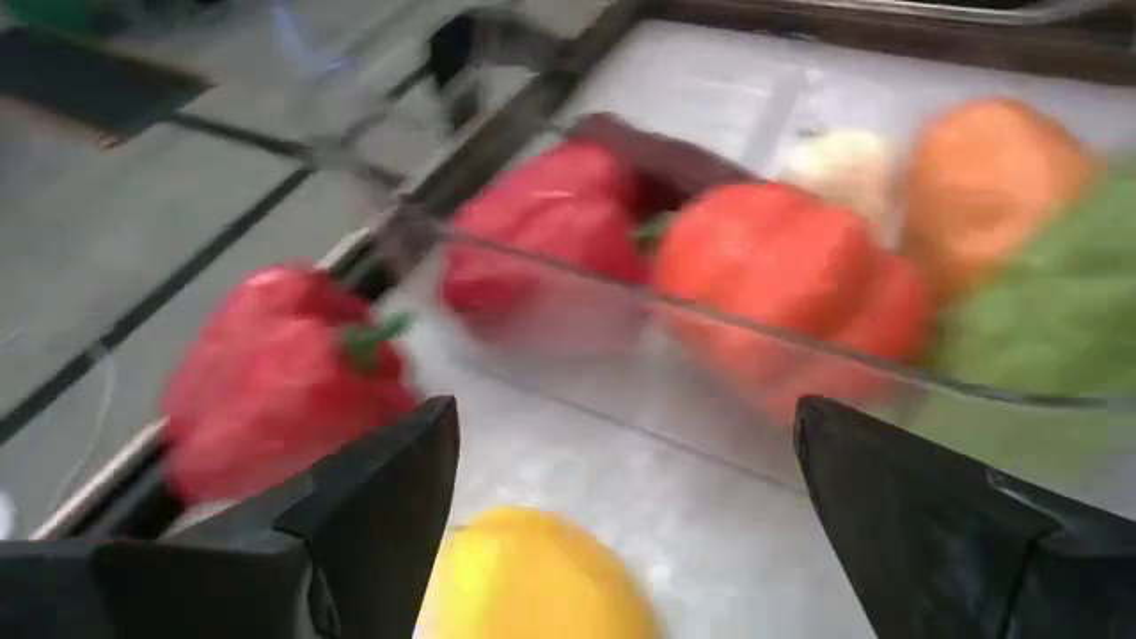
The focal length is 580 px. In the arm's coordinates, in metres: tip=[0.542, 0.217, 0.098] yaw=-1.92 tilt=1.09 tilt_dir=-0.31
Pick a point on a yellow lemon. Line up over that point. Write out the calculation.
Yellow lemon: pixel (529, 572)
Spot straight below the gripper: (633, 584)
Gap right in the picture ~ -0.025 m
Gap up in the picture ~ -0.009 m (as if seen from straight overhead; perspective puts the point's pixel above the landing spot)
Picture right, in the arm's axes = (cos(yaw), sin(yaw)) = (cos(-1.92), sin(-1.92)) = (-0.342, -0.940)
Picture up, in the arm's axes = (-sin(yaw), cos(yaw)) = (0.940, -0.342)
Move = gap right * picture right + gap up * picture up = -0.025 * (-0.342, -0.940) + (-0.009) * (0.940, -0.342) = (0.000, 0.027) m
Goal = tip + move = (0.542, 0.217) + (0.000, 0.027) = (0.542, 0.244) m
Distance to move = sqrt(0.000**2 + 0.027**2) = 0.027 m
Lined up before moving (within 0.02 m)? 0.027 >= 0.02, so no
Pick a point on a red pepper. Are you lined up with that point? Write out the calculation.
Red pepper: pixel (276, 377)
Spot straight below the gripper: (633, 584)
Gap right in the picture ~ -0.097 m
Gap up in the picture ~ 0.039 m
Picture right, in the arm's axes = (cos(yaw), sin(yaw)) = (cos(-1.92), sin(-1.92)) = (-0.342, -0.940)
Picture up, in the arm's axes = (-sin(yaw), cos(yaw)) = (0.940, -0.342)
Move = gap right * picture right + gap up * picture up = -0.097 * (-0.342, -0.940) + 0.039 * (0.940, -0.342) = (0.070, 0.078) m
Goal = tip + move = (0.542, 0.217) + (0.070, 0.078) = (0.612, 0.295) m
Distance to move = sqrt(0.070**2 + 0.078**2) = 0.105 m
Lined up (within 0.02 m)? 0.105 >= 0.02, so no
